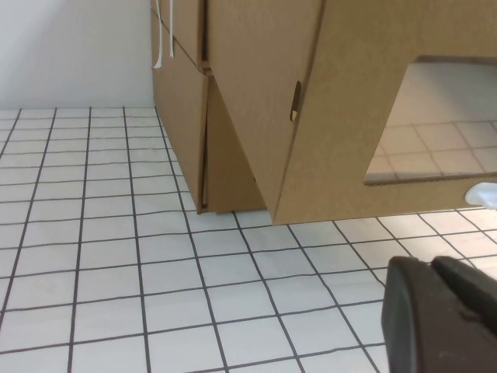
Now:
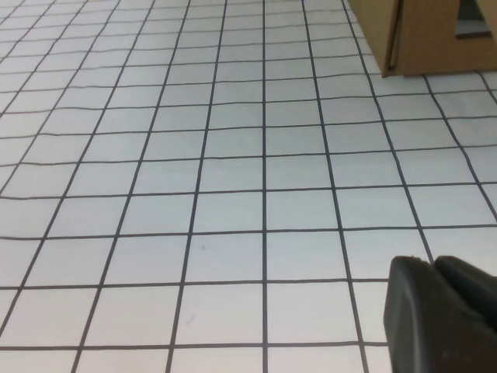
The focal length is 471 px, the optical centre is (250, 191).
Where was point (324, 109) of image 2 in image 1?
[141, 248]
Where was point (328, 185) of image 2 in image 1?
[141, 330]
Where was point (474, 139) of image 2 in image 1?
[275, 271]
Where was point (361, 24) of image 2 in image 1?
[180, 163]
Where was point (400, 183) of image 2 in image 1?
[210, 321]
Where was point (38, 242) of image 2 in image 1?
out of view
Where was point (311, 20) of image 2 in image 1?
[134, 158]
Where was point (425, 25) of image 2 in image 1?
[228, 171]
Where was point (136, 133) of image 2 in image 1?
out of view
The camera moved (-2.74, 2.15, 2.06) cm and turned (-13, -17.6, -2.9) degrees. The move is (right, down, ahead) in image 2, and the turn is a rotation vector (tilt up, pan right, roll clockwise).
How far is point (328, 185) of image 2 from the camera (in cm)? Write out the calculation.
In image 1: (141, 330)
Lens distortion: small
Corrected for the turn = (141, 330) rotated by (13, 17.6, 2.9) degrees = (286, 215)
Shift in x = 286 - 328 = -42 px
Pixels from centre = 286 - 250 = 36 px
Depth = (focal length × move right - pixels from centre × move ahead) / shift = (471 × (-2.74) - 36 × 2.06) / (-42) = (-1290.54 - 74.16) / (-42) = -1364.7 / (-42) = 32.5 cm
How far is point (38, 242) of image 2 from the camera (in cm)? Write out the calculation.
In image 1: out of view, so can't triangulate
Depth ≈ 31.2 cm
